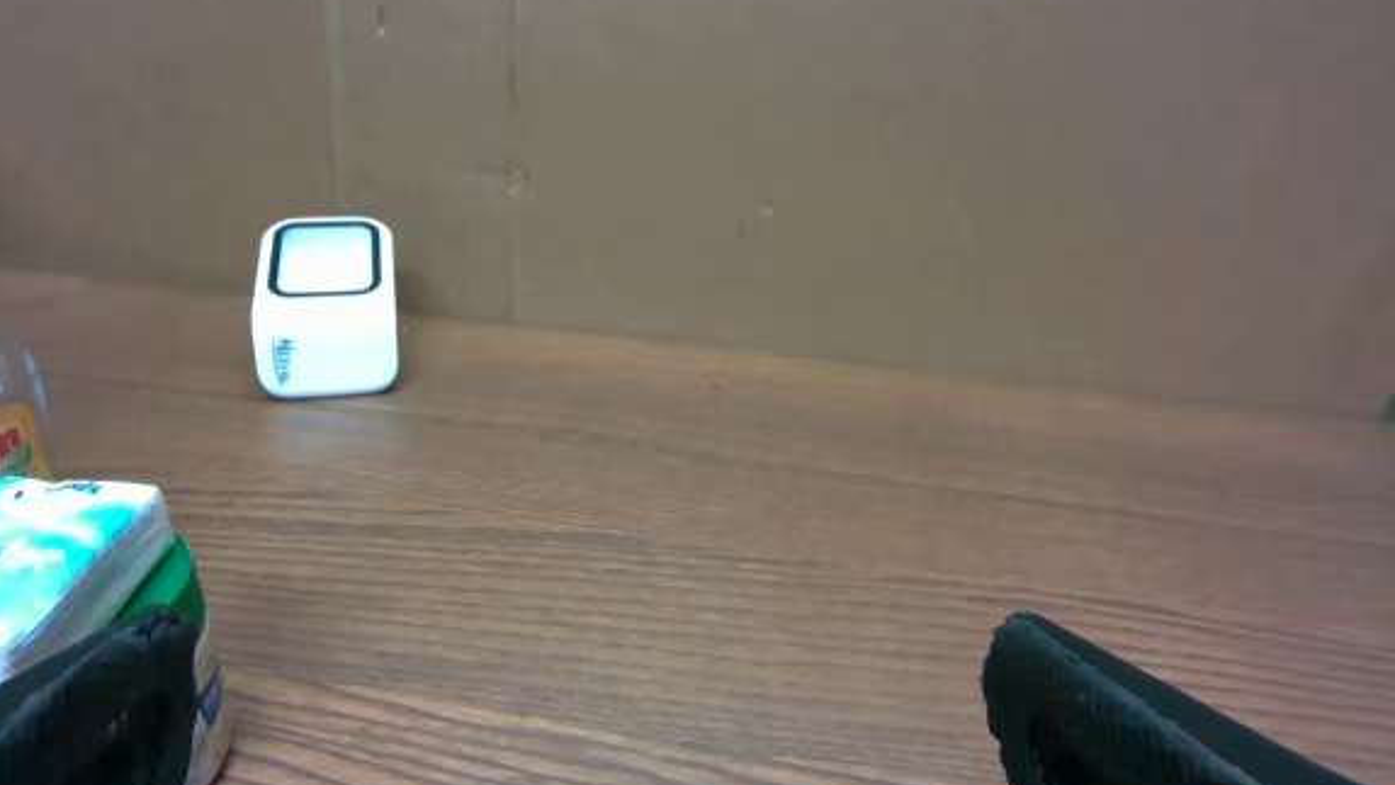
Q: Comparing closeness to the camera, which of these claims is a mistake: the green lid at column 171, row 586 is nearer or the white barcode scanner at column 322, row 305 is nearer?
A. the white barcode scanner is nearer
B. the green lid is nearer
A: A
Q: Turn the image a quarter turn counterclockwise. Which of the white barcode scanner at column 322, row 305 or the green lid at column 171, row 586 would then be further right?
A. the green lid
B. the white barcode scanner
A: A
